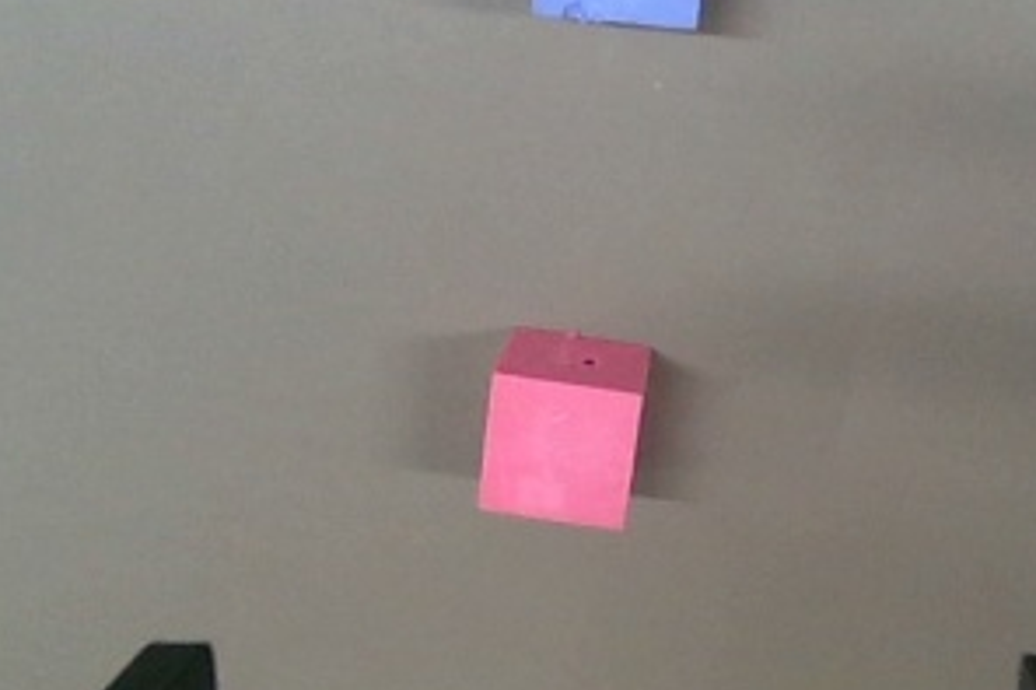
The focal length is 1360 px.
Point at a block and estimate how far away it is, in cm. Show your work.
Location: (565, 387)
Edges: (547, 520), (577, 334)
Span in the image = sqrt((577 - 547)^2 + (520 - 334)^2) = 188 px
Real span ≈ 8.0 cm
Depth = focal length * real span / span in the image = 1360 * 8.0 / 188 = 57.9 cm
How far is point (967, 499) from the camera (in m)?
0.608
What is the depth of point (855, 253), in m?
0.583
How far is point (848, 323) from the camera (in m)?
0.590
